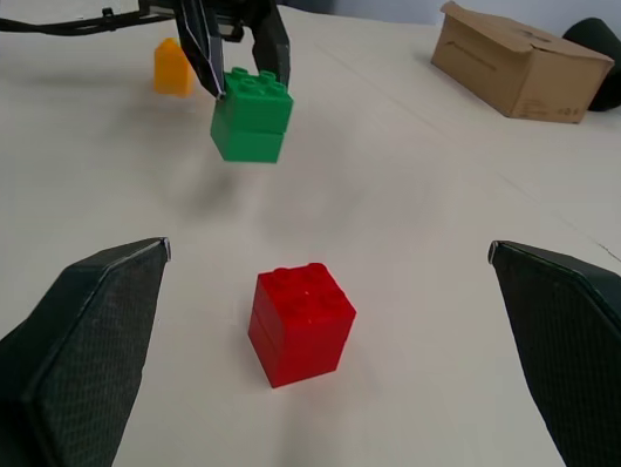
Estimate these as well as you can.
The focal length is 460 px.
Query: Which object has the greater depth, the spot at pixel (507, 297) or the spot at pixel (473, 67)?
[A] the spot at pixel (507, 297) [B] the spot at pixel (473, 67)
Result: B
Query: The spot at pixel (407, 109) vs the spot at pixel (582, 217), which is nearer the lens?
[A] the spot at pixel (582, 217) [B] the spot at pixel (407, 109)
Result: A
Query: Find the depth of the spot at pixel (217, 7).
[A] 1708 millimetres [B] 520 millimetres [C] 942 millimetres [D] 287 millimetres
Result: D
Query: dist the spot at pixel (217, 7) to the spot at pixel (519, 112)?
[A] 3864 millimetres [B] 414 millimetres [C] 872 millimetres [D] 1836 millimetres
Result: B
Query: depth from camera for the spot at pixel (519, 112)
[A] 169 millimetres [B] 307 millimetres [C] 559 millimetres
Result: C
